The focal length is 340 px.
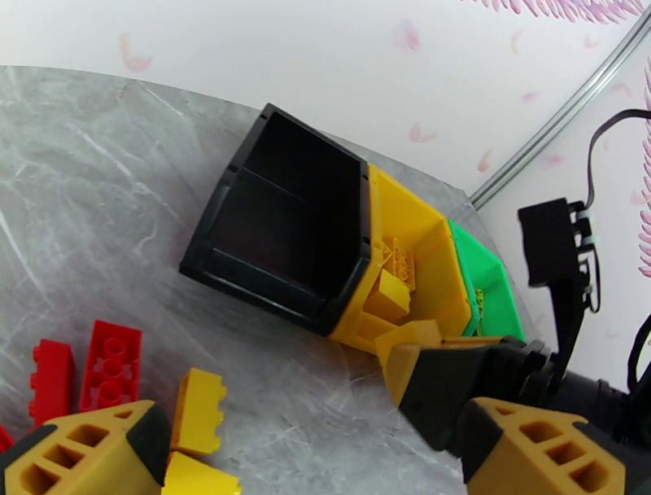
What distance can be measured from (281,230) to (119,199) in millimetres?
155

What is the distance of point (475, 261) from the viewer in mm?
414

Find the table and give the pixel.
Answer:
[98, 180]

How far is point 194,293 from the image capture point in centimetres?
24.2

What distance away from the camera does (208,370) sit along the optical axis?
0.21 m

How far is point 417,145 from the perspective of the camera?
0.60 m

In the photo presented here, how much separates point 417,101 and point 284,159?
30.4 cm

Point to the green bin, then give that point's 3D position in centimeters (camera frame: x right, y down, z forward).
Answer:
(488, 285), at (23.2, 4.0, 41.4)

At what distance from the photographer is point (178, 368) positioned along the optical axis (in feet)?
0.67

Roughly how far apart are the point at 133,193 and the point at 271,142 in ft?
0.47

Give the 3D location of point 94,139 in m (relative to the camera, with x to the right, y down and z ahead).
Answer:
(-0.212, -0.111, 0.261)

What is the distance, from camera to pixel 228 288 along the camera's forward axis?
8.95 inches

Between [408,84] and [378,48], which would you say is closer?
[378,48]

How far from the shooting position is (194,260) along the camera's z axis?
0.21m

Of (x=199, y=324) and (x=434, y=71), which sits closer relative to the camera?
(x=199, y=324)

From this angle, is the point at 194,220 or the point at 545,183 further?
the point at 545,183

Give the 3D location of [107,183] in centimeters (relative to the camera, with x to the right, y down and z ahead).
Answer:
(-17.8, -6.1, 24.6)

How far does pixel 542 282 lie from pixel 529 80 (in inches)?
23.40

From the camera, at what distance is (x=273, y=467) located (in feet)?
0.64
